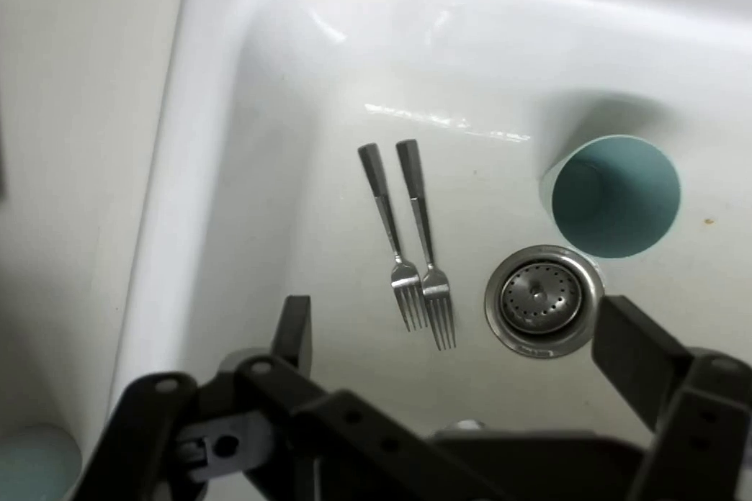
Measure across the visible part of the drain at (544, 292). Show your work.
Actual size: about 11.3 cm
Opposite edges: (527, 355), (557, 246)
Size in pixels = sqrt((557 - 527)^2 + (355 - 246)^2) = 113 px
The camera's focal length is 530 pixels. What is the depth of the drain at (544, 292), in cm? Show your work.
Distance = focal length * actual size / size in pixels = 530 * 11.3 / 113 = 53.0 cm
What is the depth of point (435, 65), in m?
0.45
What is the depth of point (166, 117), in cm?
34.8
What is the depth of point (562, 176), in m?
0.50
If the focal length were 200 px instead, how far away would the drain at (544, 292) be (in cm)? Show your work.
Distance = focal length * actual size / size in pixels = 200 * 11.3 / 113 = 20.0 cm
